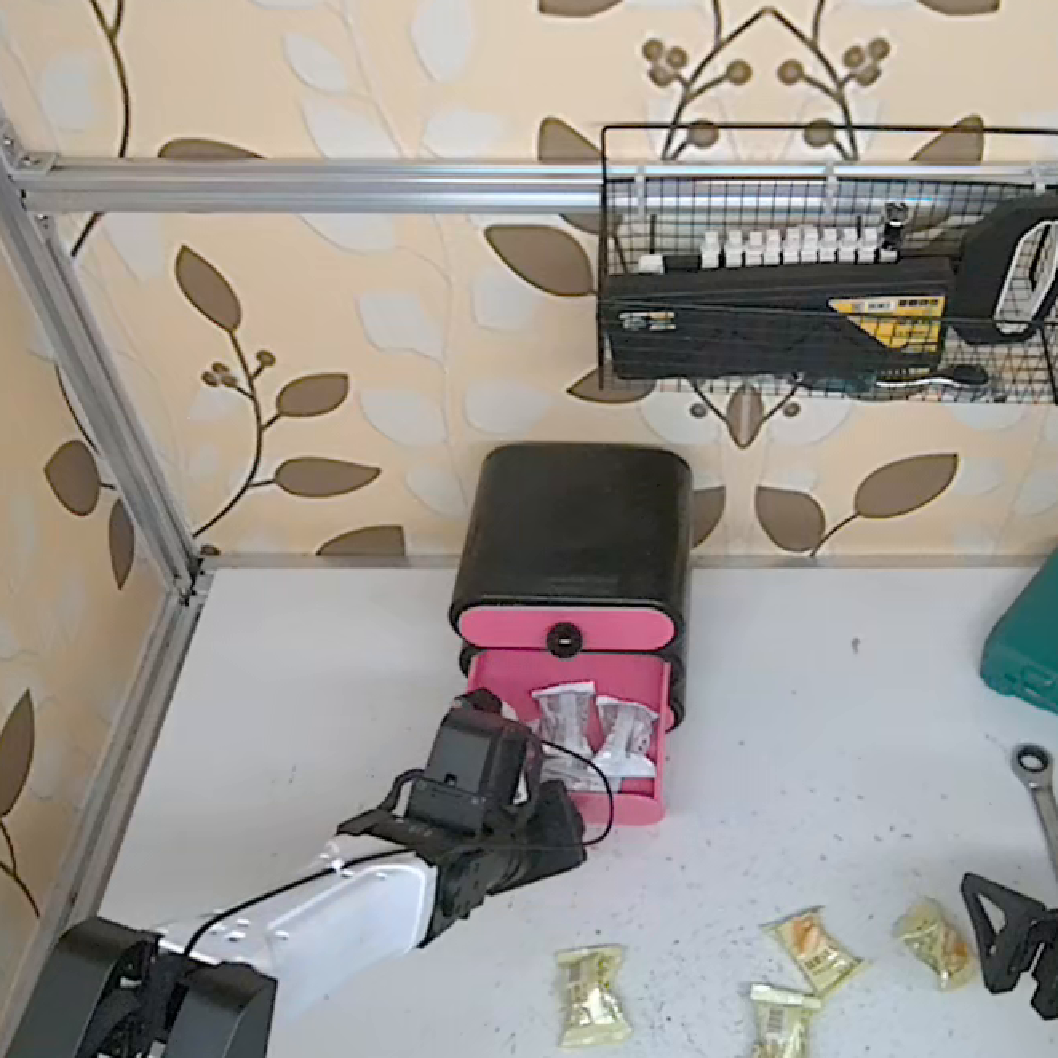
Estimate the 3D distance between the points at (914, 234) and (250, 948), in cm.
75.1
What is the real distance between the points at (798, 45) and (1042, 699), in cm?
58.2
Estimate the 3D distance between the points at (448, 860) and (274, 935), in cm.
15.2
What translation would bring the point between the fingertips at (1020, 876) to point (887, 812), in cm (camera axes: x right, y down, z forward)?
-4.8, -1.8, 23.0
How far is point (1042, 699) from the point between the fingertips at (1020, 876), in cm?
30.6
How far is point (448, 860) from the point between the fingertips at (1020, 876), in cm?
39.2
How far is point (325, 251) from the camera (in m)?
0.994
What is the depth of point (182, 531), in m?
1.235
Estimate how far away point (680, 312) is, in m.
0.850
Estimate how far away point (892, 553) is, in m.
1.253
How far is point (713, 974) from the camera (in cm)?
94.0
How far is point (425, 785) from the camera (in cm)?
74.1
